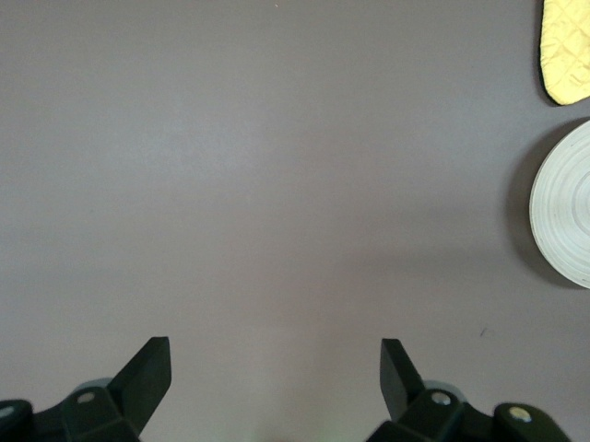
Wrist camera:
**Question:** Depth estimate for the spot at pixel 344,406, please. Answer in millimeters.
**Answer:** 691

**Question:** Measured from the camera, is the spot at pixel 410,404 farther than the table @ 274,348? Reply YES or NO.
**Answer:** NO

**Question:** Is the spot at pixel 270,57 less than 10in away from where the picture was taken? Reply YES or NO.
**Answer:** NO

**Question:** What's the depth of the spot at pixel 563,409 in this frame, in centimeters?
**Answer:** 67.5

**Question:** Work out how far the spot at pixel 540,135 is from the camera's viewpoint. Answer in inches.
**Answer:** 23.8

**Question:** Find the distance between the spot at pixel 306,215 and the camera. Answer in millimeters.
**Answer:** 639

